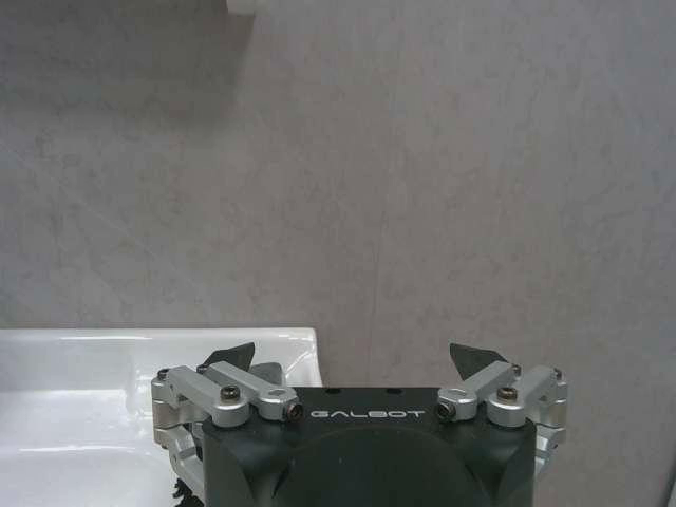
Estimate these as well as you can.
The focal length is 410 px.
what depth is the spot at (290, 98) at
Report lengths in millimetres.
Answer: 465 mm.
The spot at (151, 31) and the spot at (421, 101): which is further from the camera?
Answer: The spot at (421, 101).
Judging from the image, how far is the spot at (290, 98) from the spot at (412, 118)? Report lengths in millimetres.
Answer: 147 mm.
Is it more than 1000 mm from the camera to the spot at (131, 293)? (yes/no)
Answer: No.
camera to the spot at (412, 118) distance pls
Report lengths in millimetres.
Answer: 495 mm.
